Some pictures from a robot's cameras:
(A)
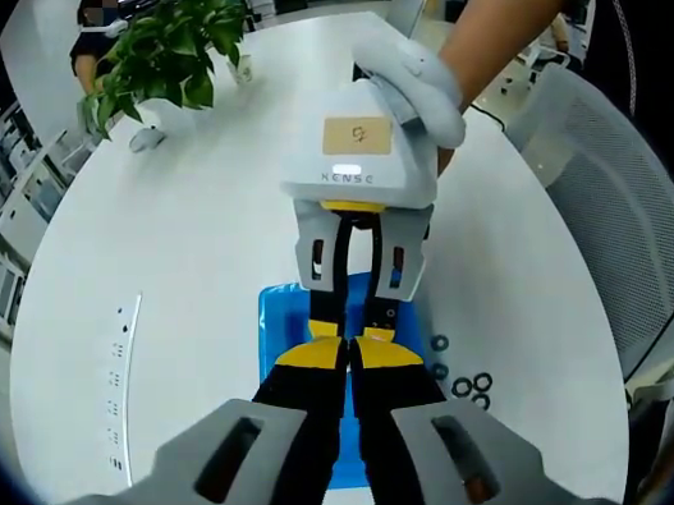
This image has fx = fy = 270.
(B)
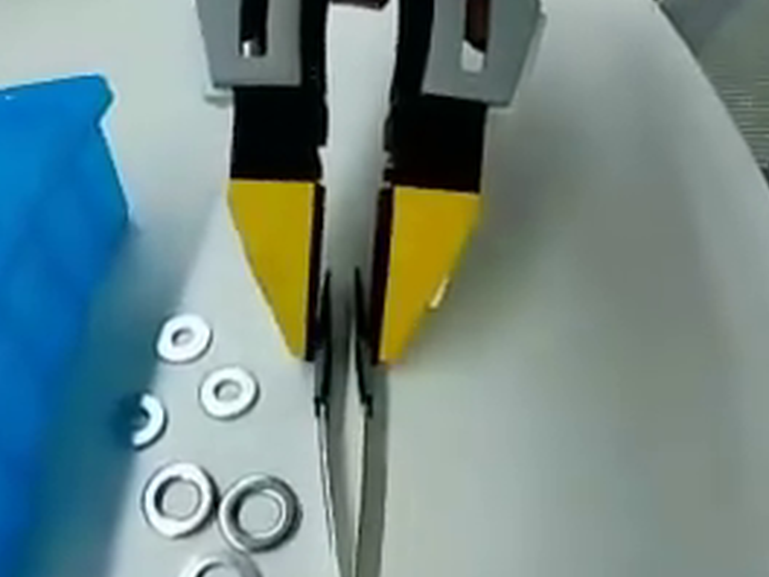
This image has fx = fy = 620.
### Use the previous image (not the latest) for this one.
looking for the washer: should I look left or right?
Right

